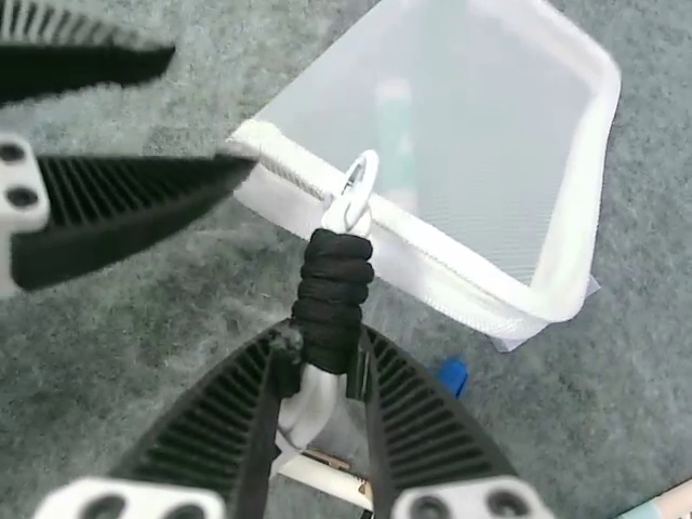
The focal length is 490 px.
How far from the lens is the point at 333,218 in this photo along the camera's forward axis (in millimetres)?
139

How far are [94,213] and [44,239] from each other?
0.043 ft

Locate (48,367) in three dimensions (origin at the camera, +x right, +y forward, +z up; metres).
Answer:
(-0.144, 0.228, -0.050)

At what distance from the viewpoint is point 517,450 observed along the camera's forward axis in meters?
0.24

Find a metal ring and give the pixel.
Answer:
(359, 178)

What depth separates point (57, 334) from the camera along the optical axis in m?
0.23

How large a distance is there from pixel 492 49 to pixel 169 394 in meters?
0.25

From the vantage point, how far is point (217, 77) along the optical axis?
26.3 centimetres

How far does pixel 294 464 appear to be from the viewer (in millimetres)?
221

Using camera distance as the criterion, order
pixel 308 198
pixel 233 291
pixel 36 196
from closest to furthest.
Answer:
pixel 36 196 < pixel 308 198 < pixel 233 291

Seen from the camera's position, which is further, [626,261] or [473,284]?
[626,261]

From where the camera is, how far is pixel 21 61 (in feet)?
0.41

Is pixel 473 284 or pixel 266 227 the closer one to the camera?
pixel 473 284

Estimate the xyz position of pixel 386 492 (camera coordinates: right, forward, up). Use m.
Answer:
(0.005, 0.082, -0.039)

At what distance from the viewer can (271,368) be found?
0.12m

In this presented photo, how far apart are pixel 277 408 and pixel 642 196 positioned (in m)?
0.25

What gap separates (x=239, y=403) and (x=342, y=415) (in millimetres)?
145

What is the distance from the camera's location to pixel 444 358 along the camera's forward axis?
24.7 cm
